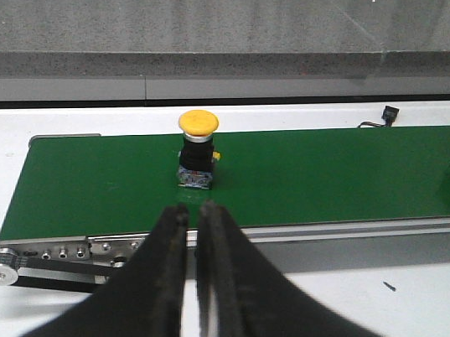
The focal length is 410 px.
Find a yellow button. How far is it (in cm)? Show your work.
Pixel: (197, 122)
Edge pixels: (178, 123), (218, 123)
Apparent size = 218 − 178 = 40 px
Actual size ≈ 3.7 cm
Depth = focal length × actual size ÷ apparent size = 410 × 3.7 ÷ 40 = 37.9 cm
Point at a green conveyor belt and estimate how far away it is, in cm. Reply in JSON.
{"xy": [84, 185], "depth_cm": 41.2}
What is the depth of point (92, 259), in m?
0.369
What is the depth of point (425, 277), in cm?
42.5
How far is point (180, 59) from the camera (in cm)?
61.7
